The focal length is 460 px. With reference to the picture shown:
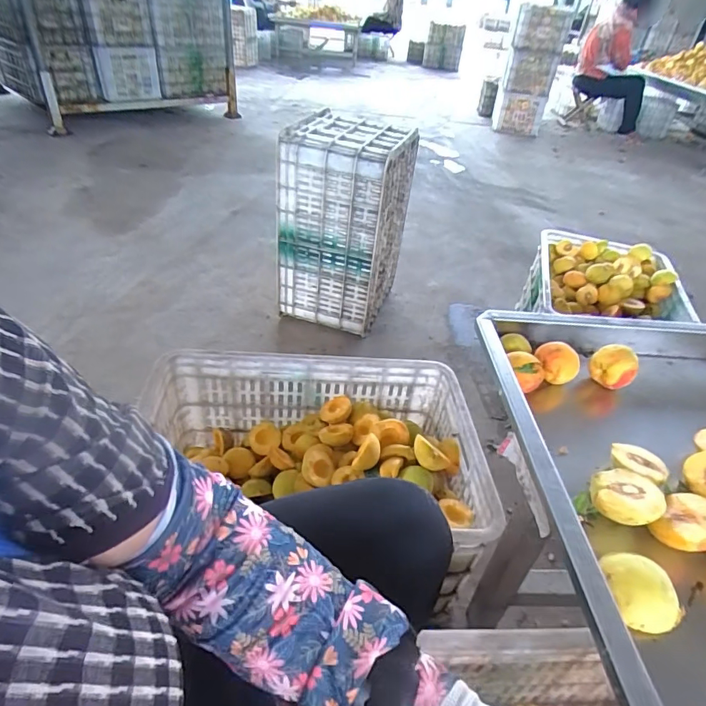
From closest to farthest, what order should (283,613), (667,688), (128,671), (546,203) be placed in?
(128,671) < (283,613) < (667,688) < (546,203)

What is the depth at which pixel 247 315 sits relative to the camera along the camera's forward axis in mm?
1401

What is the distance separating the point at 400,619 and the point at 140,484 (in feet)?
0.630

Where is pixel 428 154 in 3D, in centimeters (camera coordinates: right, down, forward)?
(43.9, -114.6, 264.2)

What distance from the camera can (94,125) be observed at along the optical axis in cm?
237.9

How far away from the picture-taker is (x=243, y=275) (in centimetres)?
147.3

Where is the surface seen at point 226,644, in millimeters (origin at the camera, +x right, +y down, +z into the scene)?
(-84, 194, 304)

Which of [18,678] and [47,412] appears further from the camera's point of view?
[47,412]

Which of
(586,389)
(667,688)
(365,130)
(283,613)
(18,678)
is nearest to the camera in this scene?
(18,678)

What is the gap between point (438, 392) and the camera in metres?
0.872

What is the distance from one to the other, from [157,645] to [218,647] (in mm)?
92

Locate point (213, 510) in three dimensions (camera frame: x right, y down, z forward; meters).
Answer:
(-0.098, 0.112, 0.323)

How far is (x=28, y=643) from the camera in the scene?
174 mm

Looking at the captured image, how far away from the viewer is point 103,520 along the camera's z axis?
23.5 centimetres

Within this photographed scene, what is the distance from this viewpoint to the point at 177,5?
2.261 metres

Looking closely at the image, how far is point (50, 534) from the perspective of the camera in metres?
0.220

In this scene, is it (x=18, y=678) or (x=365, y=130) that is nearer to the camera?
(x=18, y=678)

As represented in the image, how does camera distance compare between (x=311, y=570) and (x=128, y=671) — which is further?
(x=311, y=570)

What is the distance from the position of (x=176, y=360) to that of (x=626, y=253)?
1270 mm

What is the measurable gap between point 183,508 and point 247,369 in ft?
1.745

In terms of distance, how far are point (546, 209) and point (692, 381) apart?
1812 mm

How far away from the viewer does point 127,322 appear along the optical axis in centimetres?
126.9

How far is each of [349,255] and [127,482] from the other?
3.178 feet
